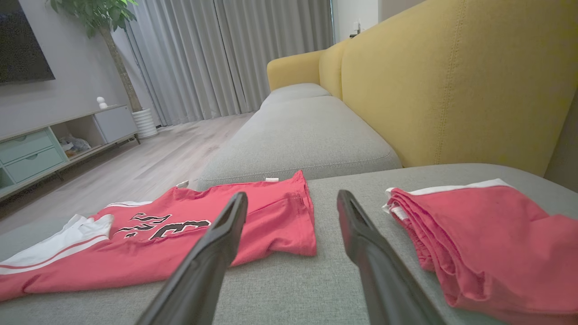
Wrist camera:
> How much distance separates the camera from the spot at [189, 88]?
137.8 inches
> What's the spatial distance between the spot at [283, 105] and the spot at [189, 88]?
114.7 inches
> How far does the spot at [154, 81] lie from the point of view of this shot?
136.0 inches
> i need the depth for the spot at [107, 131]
90.5 inches
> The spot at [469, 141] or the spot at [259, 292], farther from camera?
The spot at [469, 141]
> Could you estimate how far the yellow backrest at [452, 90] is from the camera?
17.4 inches
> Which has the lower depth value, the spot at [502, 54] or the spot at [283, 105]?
The spot at [502, 54]
